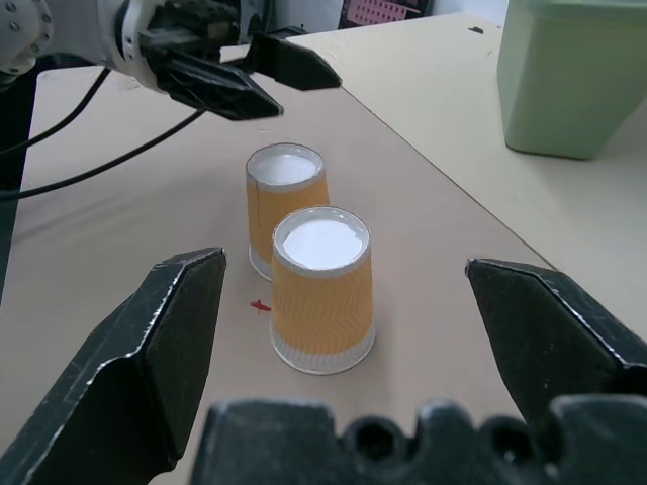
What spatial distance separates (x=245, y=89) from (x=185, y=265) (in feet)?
0.593

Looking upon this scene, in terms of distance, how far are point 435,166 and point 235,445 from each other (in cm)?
41.4

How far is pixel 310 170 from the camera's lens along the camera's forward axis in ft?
0.857

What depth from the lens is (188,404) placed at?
0.072 m

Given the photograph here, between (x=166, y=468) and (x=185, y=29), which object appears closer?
(x=166, y=468)

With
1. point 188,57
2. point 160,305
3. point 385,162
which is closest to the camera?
point 160,305

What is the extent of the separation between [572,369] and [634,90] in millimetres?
411

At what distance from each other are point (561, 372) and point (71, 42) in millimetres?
309

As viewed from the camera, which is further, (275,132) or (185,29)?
(275,132)

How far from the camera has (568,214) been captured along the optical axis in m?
0.361

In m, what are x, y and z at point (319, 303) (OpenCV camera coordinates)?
(0.002, 0.033, 0.207)

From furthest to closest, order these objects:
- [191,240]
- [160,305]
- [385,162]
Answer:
[385,162] → [191,240] → [160,305]

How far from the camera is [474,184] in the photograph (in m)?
0.396

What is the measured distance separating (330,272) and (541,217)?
25.7 centimetres

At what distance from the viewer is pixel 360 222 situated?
0.716ft

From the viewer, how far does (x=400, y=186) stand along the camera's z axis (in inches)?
15.45

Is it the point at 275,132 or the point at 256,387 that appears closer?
the point at 256,387

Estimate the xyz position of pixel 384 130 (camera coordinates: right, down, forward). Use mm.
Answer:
(82, -132, 477)

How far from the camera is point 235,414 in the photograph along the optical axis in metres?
0.048

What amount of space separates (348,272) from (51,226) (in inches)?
10.92

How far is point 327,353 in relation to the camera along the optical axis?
0.753ft

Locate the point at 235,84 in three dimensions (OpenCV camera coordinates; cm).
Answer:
(-4.7, -9.1, 23.1)

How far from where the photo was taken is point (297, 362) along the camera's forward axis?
9.46 inches
